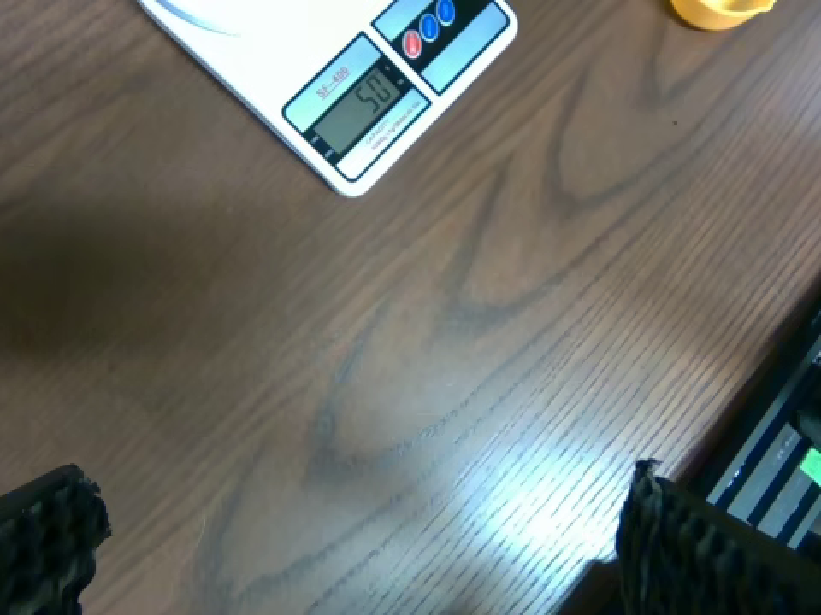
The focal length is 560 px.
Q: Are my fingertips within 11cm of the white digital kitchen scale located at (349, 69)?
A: no
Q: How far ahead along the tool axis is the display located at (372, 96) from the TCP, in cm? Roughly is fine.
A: In the gripper's forward direction, the gap from the tips to the display located at (372, 96) measures 26cm.
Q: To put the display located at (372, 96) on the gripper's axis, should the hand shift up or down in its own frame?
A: In the tool frame, the vertical direction toward the display located at (372, 96) is up.
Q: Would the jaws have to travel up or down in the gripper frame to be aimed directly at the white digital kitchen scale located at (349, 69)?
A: In gripper coordinates, pointing straight at the white digital kitchen scale located at (349, 69) requires the gripper to move up.
